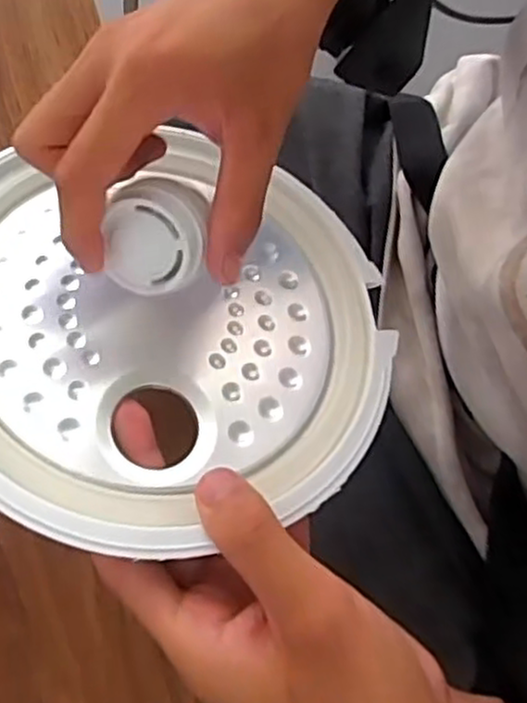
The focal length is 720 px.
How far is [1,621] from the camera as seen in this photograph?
355 millimetres

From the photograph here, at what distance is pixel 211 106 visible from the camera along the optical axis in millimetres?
245

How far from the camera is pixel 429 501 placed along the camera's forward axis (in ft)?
1.757

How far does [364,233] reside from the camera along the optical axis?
49.5 cm

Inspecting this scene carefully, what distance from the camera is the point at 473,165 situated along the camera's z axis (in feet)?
1.376

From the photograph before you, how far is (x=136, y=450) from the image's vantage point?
282mm

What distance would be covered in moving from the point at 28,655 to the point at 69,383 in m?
0.146

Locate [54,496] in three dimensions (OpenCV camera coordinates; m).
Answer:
(-0.073, 0.048, 0.255)

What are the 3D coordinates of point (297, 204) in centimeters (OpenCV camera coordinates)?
(1.6, -7.4, 35.1)

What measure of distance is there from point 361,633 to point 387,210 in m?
0.313

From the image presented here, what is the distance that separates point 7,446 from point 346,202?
31.6 centimetres

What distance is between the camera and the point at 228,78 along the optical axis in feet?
0.794

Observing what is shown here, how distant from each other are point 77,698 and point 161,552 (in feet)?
0.472

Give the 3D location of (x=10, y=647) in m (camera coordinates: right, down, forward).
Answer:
(-0.118, 0.132, 0.354)

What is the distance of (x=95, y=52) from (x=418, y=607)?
1.389ft

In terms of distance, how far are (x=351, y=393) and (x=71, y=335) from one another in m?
0.117

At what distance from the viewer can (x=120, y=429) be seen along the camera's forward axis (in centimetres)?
28.3

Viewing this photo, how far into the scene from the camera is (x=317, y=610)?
244 mm
